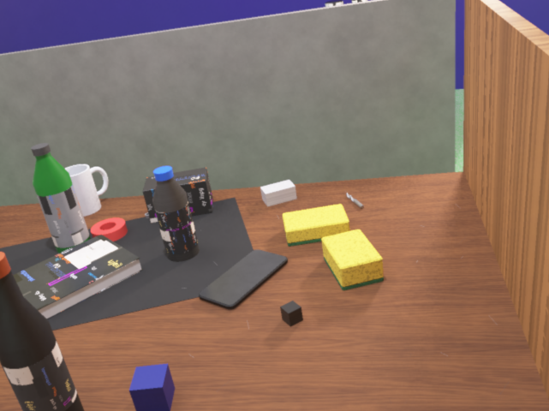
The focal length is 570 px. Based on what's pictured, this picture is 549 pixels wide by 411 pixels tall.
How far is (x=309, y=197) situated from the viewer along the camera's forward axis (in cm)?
112.0

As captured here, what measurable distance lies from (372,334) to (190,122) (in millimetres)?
891

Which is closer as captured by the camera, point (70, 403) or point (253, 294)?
point (70, 403)

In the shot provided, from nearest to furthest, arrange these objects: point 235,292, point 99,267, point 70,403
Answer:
point 70,403
point 235,292
point 99,267

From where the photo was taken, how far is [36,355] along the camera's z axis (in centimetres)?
58.3

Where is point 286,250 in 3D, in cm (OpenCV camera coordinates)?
(2.0, 7.5, 94.9)

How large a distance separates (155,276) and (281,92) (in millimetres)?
642

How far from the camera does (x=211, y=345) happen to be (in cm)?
75.3

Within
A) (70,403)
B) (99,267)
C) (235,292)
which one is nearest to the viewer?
(70,403)

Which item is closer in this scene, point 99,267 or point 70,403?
point 70,403

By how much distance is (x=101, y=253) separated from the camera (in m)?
0.979

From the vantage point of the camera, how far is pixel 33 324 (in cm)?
58.2

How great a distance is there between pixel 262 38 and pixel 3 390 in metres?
0.940

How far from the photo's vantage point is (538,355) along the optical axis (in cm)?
63.4

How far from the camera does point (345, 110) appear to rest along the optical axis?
1.395m

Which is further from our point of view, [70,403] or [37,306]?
[37,306]

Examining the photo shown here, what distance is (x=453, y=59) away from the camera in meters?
1.309

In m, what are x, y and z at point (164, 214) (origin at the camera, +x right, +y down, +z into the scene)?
(-0.180, 0.015, 0.925)

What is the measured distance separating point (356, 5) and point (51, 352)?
1002 mm

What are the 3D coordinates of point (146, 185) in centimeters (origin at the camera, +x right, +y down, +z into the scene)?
(-24.9, -3.9, 110.8)

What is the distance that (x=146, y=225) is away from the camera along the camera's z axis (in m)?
1.108

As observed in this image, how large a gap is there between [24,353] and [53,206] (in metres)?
0.473

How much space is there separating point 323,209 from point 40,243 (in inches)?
21.95
